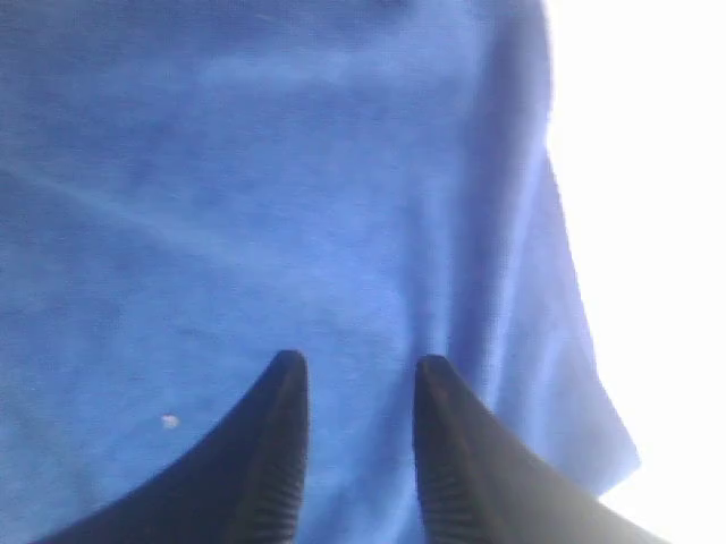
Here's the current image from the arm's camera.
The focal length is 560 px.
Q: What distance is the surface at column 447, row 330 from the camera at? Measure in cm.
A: 23.9 cm
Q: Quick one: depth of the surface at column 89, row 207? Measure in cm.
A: 19.6 cm
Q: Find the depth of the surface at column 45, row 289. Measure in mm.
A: 194 mm
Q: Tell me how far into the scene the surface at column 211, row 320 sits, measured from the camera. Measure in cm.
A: 21.3 cm
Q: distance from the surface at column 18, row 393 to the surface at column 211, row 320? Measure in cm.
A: 6.9 cm
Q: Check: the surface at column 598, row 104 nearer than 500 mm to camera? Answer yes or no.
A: yes
